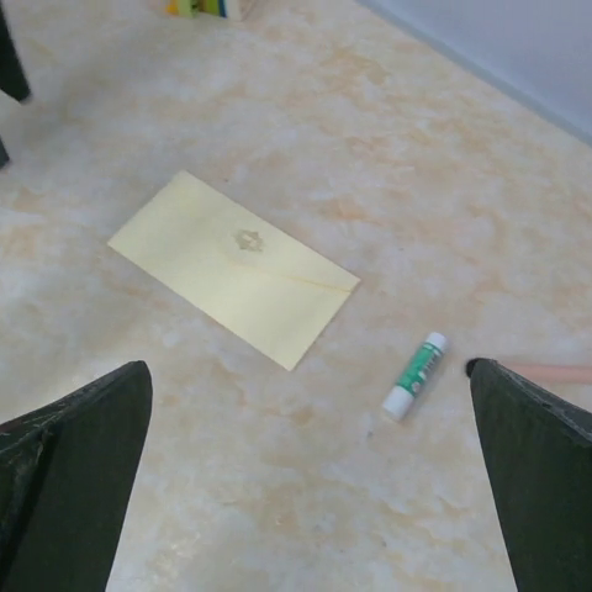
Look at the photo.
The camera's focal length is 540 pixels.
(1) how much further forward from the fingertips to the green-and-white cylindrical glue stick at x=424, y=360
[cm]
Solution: 17.0 cm.
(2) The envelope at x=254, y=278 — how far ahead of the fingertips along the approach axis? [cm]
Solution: 25.8 cm.
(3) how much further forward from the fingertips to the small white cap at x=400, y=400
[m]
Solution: 0.140 m.
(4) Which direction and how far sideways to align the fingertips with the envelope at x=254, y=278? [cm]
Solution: 6.2 cm to the left.
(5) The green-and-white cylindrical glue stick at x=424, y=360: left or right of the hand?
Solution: Right.
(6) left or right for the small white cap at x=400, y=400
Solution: Right.
